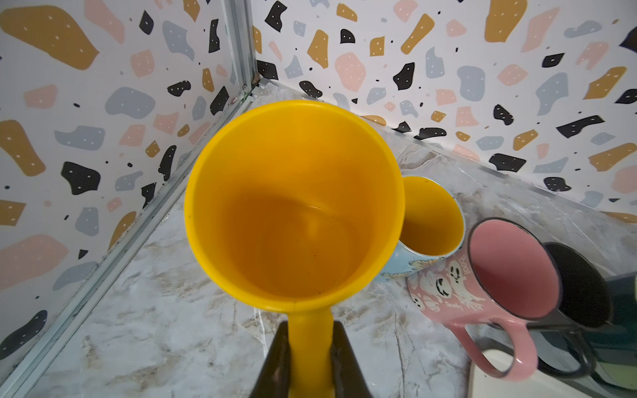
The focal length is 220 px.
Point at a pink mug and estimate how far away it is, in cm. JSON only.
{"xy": [496, 284], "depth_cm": 25.0}
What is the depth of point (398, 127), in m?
0.449
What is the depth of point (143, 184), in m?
0.333
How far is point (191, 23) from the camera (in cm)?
31.5
